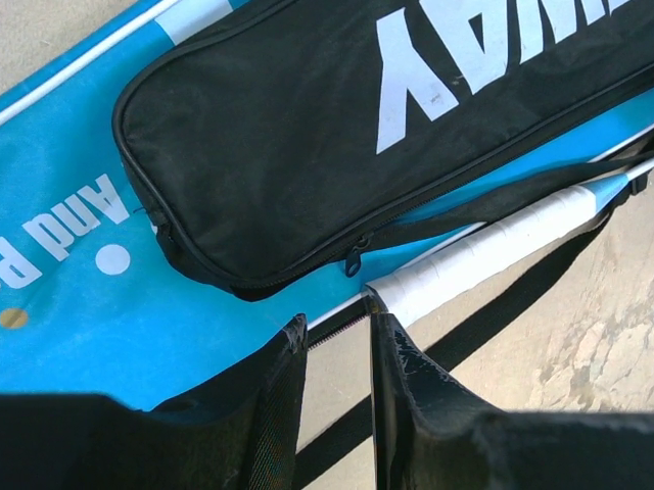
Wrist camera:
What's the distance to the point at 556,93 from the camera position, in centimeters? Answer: Approximately 22.2 centimeters.
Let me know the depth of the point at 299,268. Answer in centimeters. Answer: Roughly 18.6 centimeters.
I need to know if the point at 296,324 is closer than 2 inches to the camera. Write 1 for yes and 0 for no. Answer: 0
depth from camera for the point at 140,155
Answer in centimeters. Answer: 15.9 centimeters.
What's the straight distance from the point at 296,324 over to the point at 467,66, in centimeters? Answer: About 14.2 centimeters, straight-line.
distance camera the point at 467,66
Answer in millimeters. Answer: Estimated at 195 millimeters.
